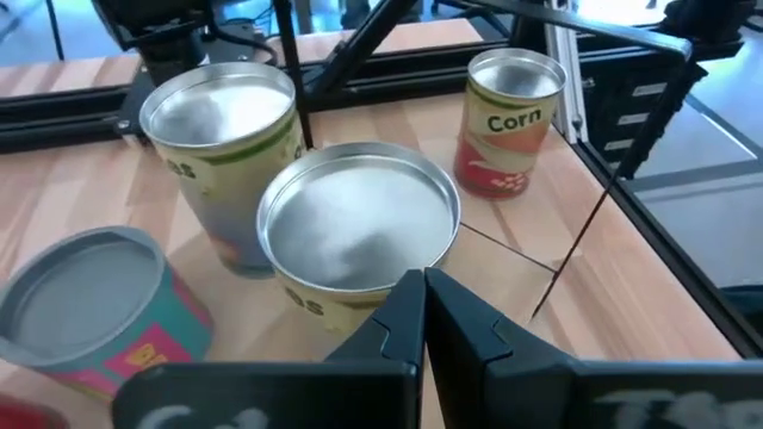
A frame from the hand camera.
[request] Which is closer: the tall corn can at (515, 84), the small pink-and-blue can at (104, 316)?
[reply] The small pink-and-blue can.
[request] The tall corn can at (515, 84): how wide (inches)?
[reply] About 2.2 inches.
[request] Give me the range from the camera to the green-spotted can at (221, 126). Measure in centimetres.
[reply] About 15.2 centimetres.
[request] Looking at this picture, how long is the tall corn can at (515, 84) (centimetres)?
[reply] About 10.4 centimetres.
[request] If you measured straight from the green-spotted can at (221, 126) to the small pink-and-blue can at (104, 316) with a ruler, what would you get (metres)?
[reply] About 0.085 metres.
